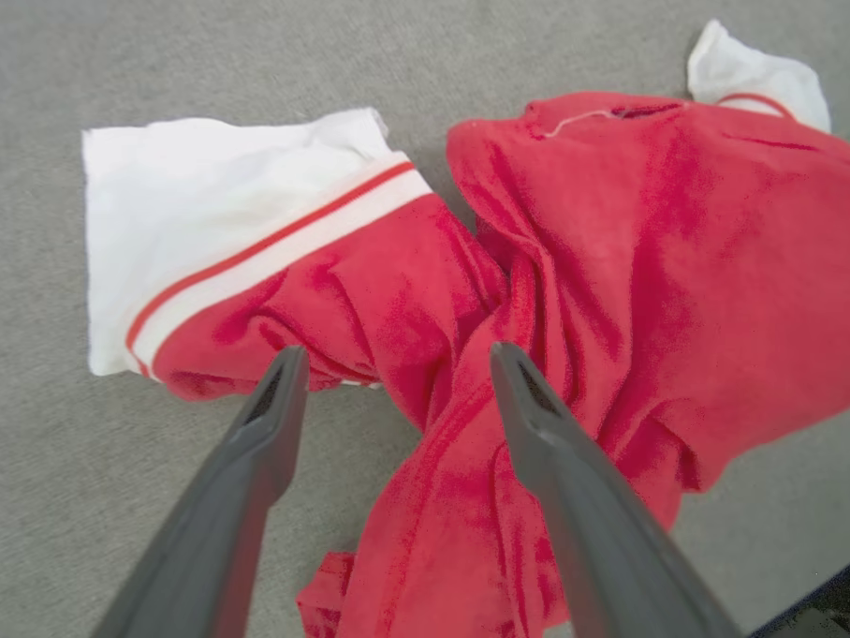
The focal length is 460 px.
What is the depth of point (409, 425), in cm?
18.8
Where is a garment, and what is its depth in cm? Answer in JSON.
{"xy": [725, 275], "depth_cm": 13.7}
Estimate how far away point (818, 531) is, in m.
0.21
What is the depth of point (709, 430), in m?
0.14
